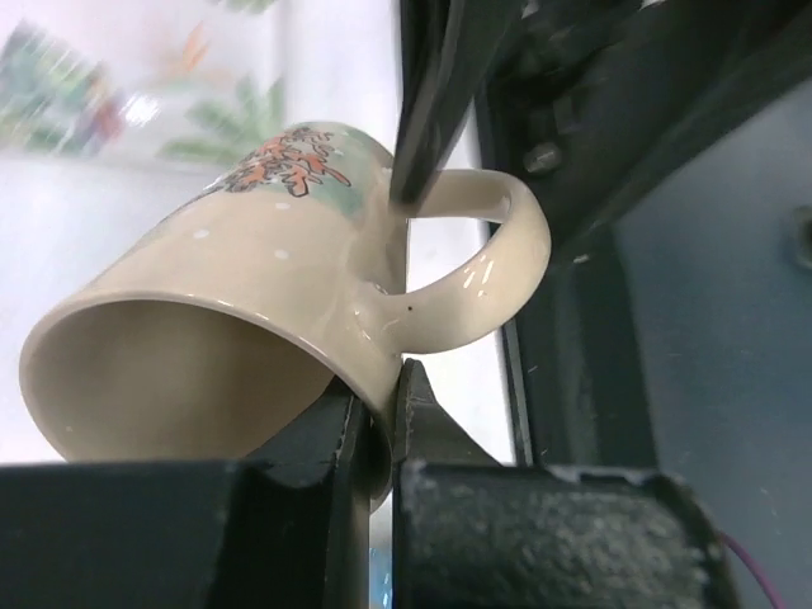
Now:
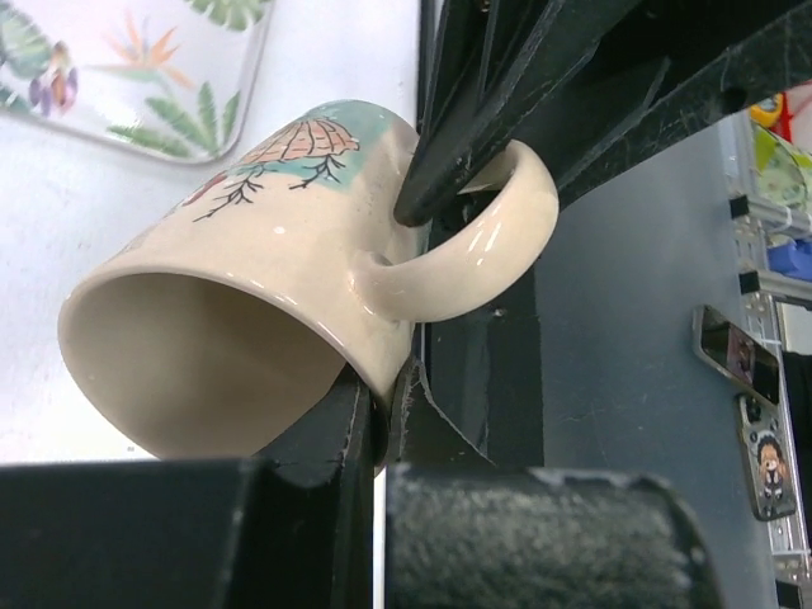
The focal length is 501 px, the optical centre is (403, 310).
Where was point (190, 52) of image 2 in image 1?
[218, 49]
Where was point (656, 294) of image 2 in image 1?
[745, 205]
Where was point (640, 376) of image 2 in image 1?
[737, 296]
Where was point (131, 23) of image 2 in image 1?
[154, 32]
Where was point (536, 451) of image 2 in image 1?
[639, 394]
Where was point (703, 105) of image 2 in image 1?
moved
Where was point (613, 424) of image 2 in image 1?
[715, 352]
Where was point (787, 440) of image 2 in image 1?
out of view
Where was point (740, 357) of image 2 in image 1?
out of view
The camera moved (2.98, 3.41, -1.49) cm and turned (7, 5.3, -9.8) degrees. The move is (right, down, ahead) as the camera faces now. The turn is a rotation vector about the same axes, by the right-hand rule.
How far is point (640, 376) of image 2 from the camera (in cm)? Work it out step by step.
In image 1: (737, 296)
Lens distortion: small
With the camera's turn undone = (737, 296) rotated by (-7, -5.3, 9.8) degrees = (670, 407)
Shift in y = 407 − 376 = 31 px
Pixels from centre = 407 − 310 = 97 px
Depth = (focal length × move down − pixels from centre × move ahead) ÷ shift = (501 × 3.41 − 97 × (-1.49)) ÷ 31 = (1708.41 − (-144.53)) ÷ 31 = 1852.94 ÷ 31 = 59.8 cm
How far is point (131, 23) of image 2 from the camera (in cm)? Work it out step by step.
In image 1: (154, 32)
Lens distortion: small
With the camera's turn undone = (154, 32) rotated by (-7, -5.3, 9.8) degrees = (158, 56)
Shift in y = 56 − 23 = 33 px
Pixels from centre = 56 − 310 = -254 px
Depth = (focal length × move down − pixels from centre × move ahead) ÷ shift = (501 × 3.41 − (-254) × (-1.49)) ÷ 33 = (1708.41 − 378.46) ÷ 33 = 1329.95 ÷ 33 = 40.3 cm
